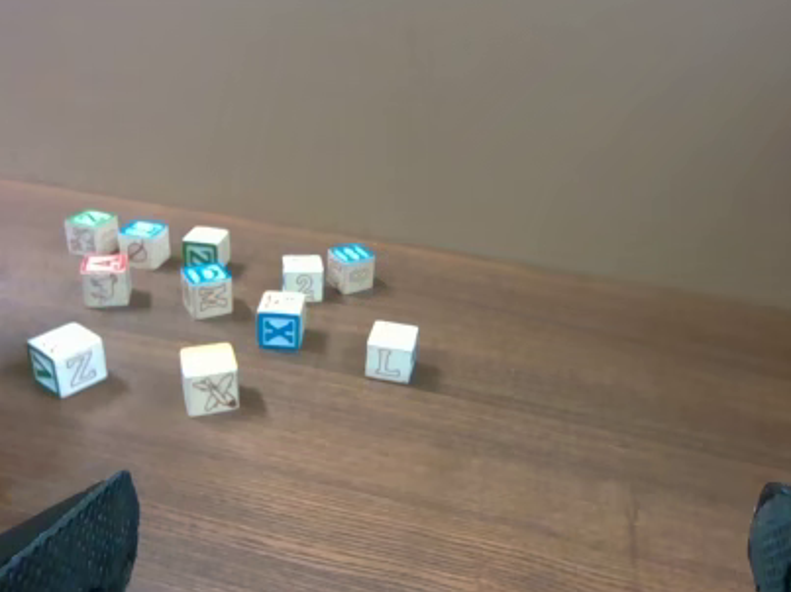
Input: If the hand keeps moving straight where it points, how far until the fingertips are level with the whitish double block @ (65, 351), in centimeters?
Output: It's 24.6 centimeters.
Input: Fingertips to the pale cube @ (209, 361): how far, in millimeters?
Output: About 315 millimeters from the pale cube @ (209, 361).
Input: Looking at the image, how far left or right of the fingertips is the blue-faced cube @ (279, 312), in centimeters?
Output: About 11.7 centimeters left.
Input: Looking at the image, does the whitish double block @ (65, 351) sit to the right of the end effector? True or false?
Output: false
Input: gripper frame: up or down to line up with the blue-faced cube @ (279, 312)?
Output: In gripper coordinates, pointing straight at the blue-faced cube @ (279, 312) requires the gripper to move down.
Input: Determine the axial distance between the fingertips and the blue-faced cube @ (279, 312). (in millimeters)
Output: Looks like 319 millimeters.
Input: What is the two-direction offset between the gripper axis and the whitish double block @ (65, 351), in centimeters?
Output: It's 22.4 centimeters left and 12.1 centimeters down in the gripper's frame.
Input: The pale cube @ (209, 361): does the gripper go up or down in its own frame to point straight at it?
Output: To aim directly at the pale cube @ (209, 361), the end effector must shift, in its own frame, down.
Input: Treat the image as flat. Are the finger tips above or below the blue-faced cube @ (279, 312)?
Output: In the image, the finger tips are below the blue-faced cube @ (279, 312).
